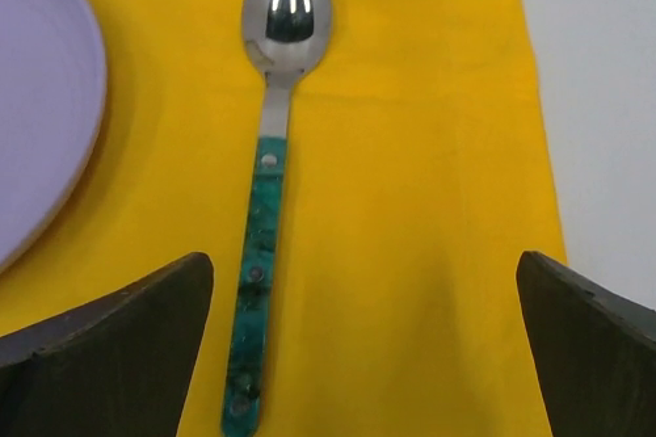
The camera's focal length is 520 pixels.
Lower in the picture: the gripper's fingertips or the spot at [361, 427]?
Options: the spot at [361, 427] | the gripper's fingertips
the spot at [361, 427]
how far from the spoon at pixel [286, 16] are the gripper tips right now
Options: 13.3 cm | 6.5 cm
13.3 cm
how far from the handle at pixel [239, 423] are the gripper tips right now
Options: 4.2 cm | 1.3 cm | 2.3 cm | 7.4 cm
7.4 cm
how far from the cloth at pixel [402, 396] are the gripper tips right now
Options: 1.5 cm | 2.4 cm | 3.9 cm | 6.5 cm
6.5 cm
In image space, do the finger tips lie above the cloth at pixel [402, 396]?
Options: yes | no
yes
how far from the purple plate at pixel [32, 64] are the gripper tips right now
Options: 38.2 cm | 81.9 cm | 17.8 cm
17.8 cm
